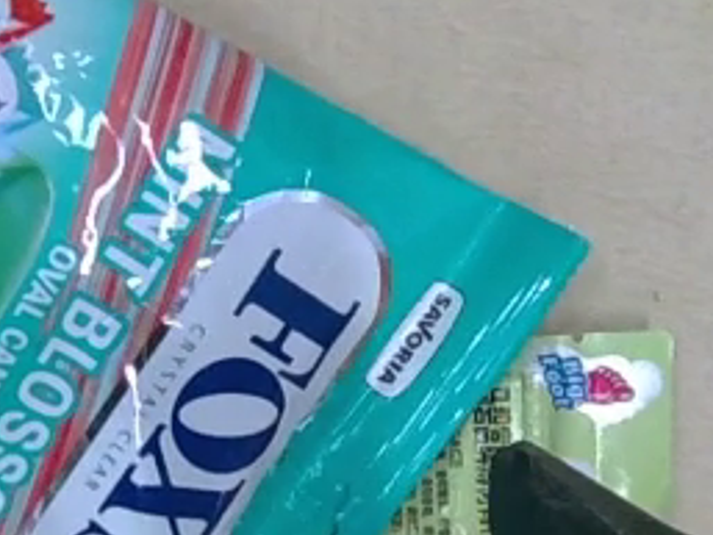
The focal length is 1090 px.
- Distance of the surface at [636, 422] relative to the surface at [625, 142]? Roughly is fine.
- 2 inches
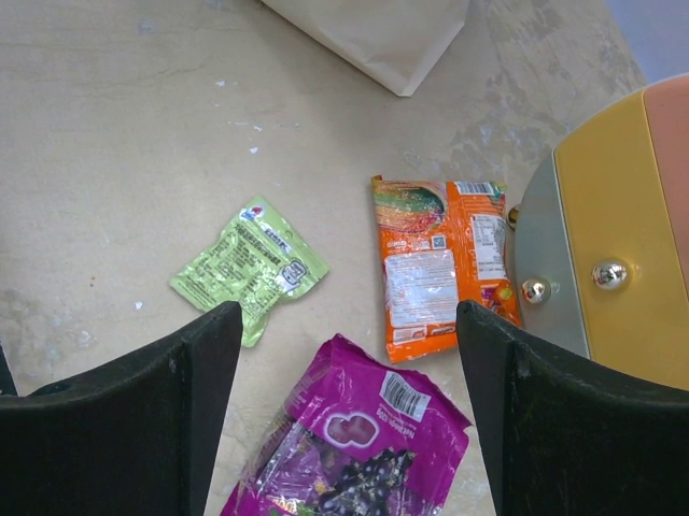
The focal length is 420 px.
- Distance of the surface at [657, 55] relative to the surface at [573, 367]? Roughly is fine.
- 23 inches
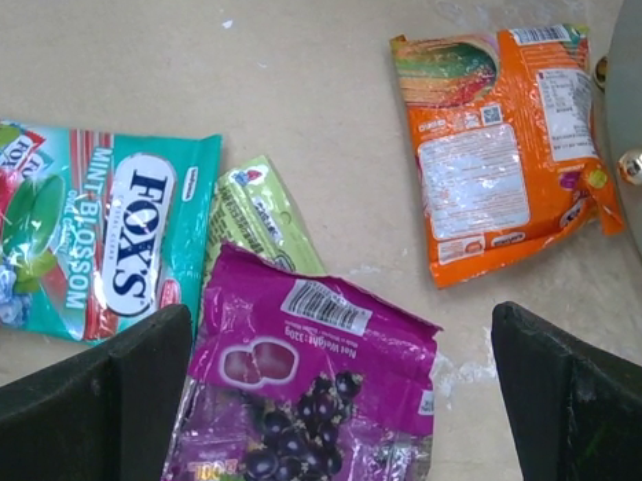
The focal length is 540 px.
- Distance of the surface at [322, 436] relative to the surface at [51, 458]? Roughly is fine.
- 8 inches
